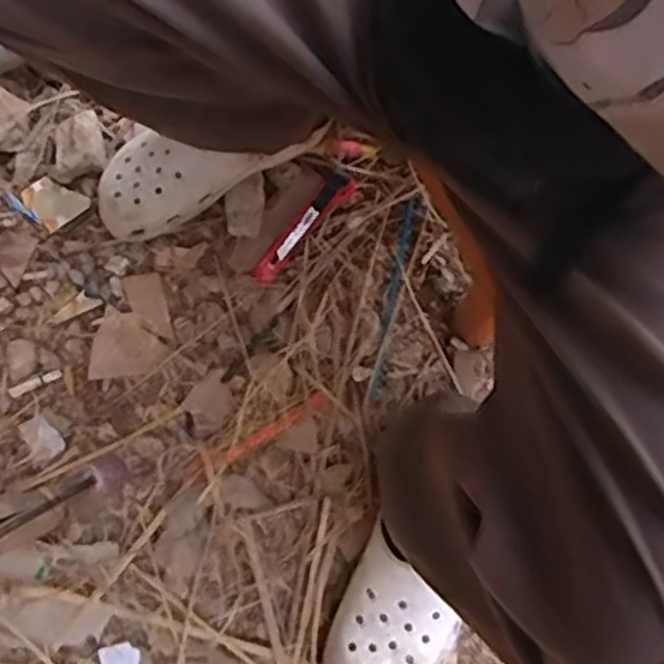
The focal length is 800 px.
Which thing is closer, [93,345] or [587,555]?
[587,555]

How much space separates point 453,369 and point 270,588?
0.279m

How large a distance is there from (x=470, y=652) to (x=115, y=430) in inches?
16.20

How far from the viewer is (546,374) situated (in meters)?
0.451

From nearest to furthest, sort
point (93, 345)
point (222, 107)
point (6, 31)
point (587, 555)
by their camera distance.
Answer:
point (587, 555) < point (6, 31) < point (222, 107) < point (93, 345)

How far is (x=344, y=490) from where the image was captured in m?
0.807

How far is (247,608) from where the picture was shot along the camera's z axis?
0.804 meters

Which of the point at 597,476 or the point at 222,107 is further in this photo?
the point at 222,107

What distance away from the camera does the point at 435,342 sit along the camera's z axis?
839 mm

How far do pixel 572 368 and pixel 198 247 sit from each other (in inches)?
19.39

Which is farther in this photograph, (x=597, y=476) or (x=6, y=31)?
(x=6, y=31)

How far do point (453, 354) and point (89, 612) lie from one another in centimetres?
43.4

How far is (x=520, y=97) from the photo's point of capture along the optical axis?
0.470 meters

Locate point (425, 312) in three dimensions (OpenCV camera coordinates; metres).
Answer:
(0.097, -0.023, 0.844)

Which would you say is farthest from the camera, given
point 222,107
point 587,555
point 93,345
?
point 93,345

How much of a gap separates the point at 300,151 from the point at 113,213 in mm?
202

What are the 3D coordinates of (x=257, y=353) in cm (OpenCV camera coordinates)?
(-7.7, 2.0, 83.4)

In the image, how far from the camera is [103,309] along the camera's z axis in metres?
0.828

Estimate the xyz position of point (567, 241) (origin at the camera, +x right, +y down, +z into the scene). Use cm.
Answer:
(13.4, -5.3, 46.1)

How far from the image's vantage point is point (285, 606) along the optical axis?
0.811 metres

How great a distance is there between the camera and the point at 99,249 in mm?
826

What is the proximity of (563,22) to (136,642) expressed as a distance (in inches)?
28.09

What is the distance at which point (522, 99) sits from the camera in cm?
47.0
